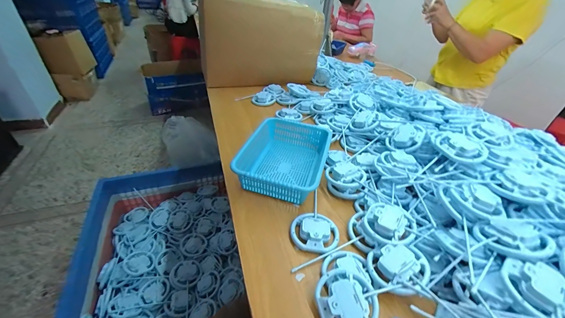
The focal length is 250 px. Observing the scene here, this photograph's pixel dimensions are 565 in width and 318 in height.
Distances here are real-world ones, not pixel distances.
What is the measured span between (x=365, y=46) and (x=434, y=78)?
1.915 feet

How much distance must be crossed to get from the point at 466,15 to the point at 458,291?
1566mm

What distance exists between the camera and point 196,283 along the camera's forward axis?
924 millimetres

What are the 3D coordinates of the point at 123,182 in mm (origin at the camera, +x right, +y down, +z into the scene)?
(-735, 107, 1143)

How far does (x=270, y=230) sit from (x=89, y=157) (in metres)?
2.28

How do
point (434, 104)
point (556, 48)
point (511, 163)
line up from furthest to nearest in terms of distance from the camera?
point (556, 48)
point (434, 104)
point (511, 163)

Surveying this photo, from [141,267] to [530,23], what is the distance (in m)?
2.02

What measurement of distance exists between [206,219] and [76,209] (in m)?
1.05

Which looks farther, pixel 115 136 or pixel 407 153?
pixel 115 136

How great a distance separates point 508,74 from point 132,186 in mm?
2630

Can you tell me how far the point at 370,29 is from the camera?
2.45 meters

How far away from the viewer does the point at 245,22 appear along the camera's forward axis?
4.042 ft

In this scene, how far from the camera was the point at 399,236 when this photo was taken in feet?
1.61

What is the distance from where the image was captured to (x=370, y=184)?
0.66 metres

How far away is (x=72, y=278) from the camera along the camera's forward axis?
837mm

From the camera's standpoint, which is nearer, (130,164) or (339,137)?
(339,137)

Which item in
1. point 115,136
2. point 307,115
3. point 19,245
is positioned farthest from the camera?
point 115,136

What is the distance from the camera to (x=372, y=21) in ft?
7.88

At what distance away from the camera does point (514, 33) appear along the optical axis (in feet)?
3.85

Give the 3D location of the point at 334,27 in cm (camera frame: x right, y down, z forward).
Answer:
(54.4, -137.3, 258.7)

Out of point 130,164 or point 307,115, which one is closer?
point 307,115

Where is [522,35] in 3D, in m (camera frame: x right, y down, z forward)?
(1.135, -0.585, 1.171)

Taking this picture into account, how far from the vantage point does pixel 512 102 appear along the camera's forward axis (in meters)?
1.86
